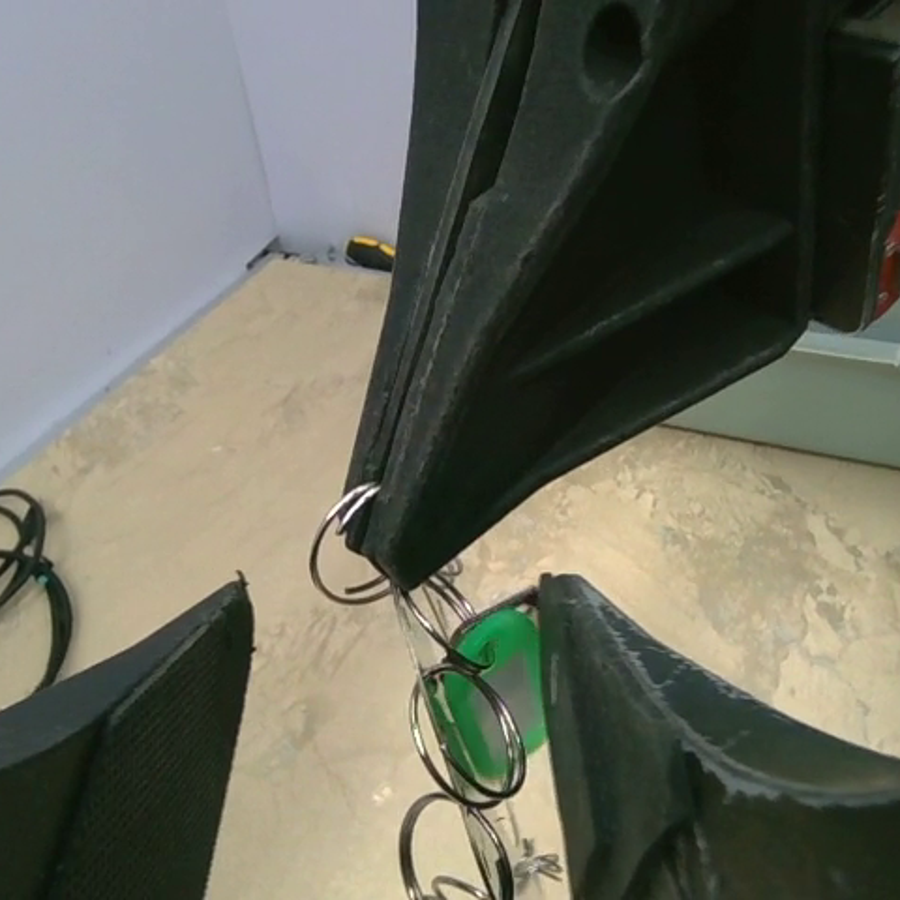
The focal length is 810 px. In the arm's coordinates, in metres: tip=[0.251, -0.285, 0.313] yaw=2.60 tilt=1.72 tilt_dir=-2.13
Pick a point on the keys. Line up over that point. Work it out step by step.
Keys: pixel (464, 726)
Going straight down, the gripper lands at: (405, 589)
Error right in the image ≈ 0.009 m
Error up in the image ≈ -0.023 m
Image right, in the arm's axes = (cos(yaw), sin(yaw)) = (cos(2.60), sin(2.60)) = (-0.857, 0.516)
Image up, in the arm's axes = (-sin(yaw), cos(yaw)) = (-0.516, -0.857)
Move = error right · image right + error up · image up = 0.009 · (-0.857, 0.516) + (-0.023) · (-0.516, -0.857) = (0.004, 0.024) m
Target = tip + move = (0.251, -0.285) + (0.004, 0.024) = (0.255, -0.261) m
Length of the move = √(0.004² + 0.024²) = 0.024 m
Lined up before moving (within 0.02 m)? 0.024 ≥ 0.02, so no
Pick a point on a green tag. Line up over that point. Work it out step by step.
Green tag: pixel (509, 649)
Going straight down, the gripper lands at: (405, 589)
Error right in the image ≈ 0.018 m
Error up in the image ≈ -0.011 m
Image right, in the arm's axes = (cos(yaw), sin(yaw)) = (cos(2.60), sin(2.60)) = (-0.857, 0.516)
Image up, in the arm's axes = (-sin(yaw), cos(yaw)) = (-0.516, -0.857)
Move = error right · image right + error up · image up = 0.018 · (-0.857, 0.516) + (-0.011) · (-0.516, -0.857) = (-0.010, 0.019) m
Target = tip + move = (0.251, -0.285) + (-0.010, 0.019) = (0.241, -0.266) m
Length of the move = √((-0.010)² + 0.019²) = 0.021 m
Lined up before moving (within 0.02 m)? 0.021 ≥ 0.02, so no
